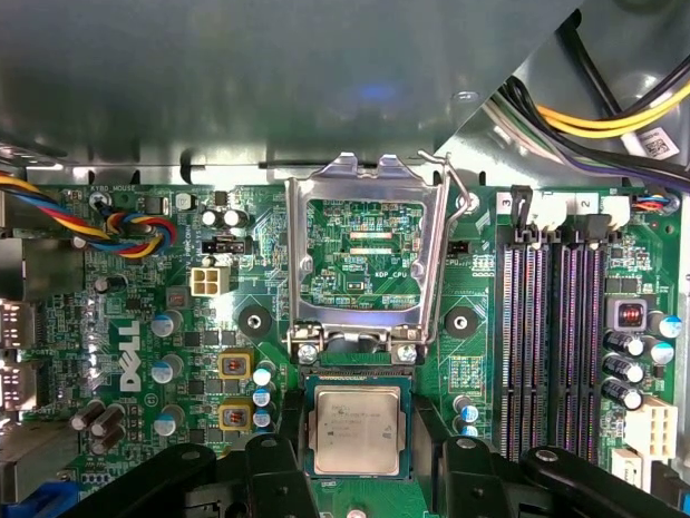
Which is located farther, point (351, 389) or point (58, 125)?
point (351, 389)

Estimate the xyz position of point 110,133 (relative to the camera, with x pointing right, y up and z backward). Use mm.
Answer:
(-65, 35, -121)

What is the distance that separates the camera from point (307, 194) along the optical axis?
0.440 ft

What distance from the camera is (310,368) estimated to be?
0.518ft

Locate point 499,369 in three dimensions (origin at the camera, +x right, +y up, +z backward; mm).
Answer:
(56, -40, -160)

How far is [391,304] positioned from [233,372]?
62mm

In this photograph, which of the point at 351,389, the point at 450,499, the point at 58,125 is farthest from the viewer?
the point at 351,389

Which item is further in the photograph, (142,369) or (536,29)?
(142,369)

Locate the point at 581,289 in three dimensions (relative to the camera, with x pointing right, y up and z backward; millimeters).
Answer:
(84, -11, -156)

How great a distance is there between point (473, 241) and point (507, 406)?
6.1cm

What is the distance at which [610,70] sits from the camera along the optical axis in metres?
0.169

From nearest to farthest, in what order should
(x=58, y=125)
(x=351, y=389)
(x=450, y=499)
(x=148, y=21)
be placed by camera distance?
(x=148, y=21) → (x=450, y=499) → (x=58, y=125) → (x=351, y=389)

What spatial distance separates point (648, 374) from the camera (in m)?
0.161

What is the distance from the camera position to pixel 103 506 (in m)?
0.080

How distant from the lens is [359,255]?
16.0cm

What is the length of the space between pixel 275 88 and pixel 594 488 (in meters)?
0.106

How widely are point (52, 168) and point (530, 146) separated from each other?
0.175 m

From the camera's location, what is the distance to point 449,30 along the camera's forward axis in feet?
0.213

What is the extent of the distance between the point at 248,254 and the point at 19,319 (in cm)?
8.4

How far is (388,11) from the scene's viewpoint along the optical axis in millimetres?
60

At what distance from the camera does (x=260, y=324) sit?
0.524 feet

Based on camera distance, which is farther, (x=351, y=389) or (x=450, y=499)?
(x=351, y=389)
